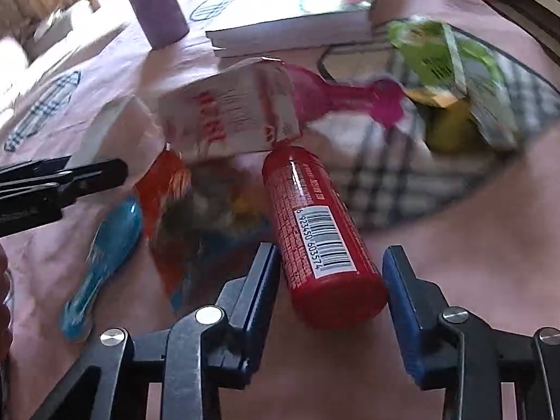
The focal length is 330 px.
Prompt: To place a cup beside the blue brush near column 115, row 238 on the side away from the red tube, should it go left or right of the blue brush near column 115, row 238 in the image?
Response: left

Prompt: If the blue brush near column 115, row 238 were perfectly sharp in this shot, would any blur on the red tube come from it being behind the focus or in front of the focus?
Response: in front of the focus

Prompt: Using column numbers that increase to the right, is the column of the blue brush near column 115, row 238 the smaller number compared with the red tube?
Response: yes

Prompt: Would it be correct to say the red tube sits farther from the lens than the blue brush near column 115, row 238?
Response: no

